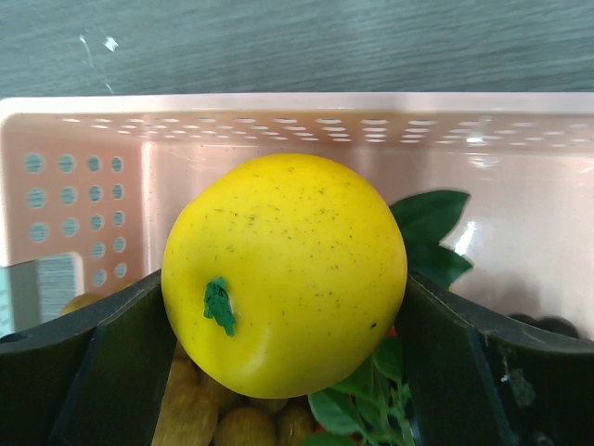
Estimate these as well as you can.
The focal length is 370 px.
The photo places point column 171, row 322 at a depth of 4.5 inches.
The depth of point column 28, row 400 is 2.4 inches.
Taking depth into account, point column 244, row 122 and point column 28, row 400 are 4.0 inches apart.
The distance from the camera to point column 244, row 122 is 5.2 inches.
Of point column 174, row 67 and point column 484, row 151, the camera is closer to point column 484, row 151.
